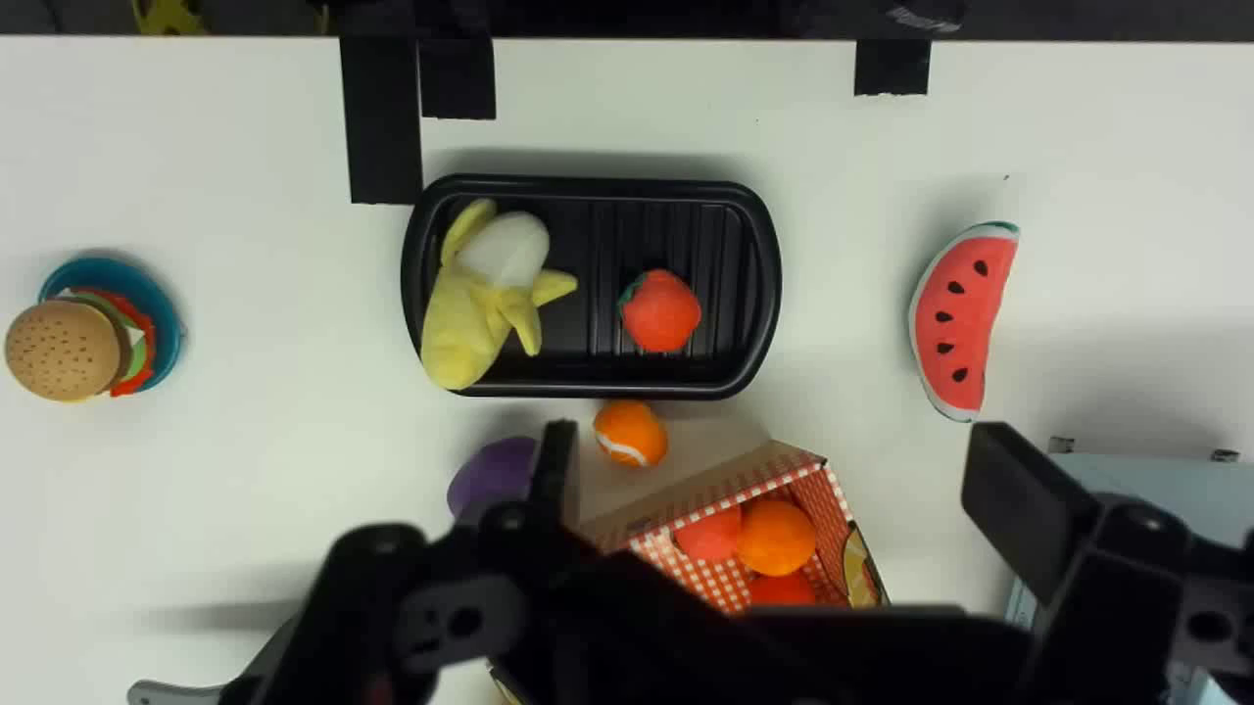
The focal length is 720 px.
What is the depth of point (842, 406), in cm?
54.7
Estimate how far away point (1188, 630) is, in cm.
11.3
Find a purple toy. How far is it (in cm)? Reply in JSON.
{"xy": [494, 476], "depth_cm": 49.4}
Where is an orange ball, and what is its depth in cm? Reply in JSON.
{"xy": [777, 530], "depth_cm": 51.8}
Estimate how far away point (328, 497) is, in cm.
56.0
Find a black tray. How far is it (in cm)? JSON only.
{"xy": [633, 226], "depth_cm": 49.8}
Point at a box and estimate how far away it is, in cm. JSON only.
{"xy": [777, 471], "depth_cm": 47.1}
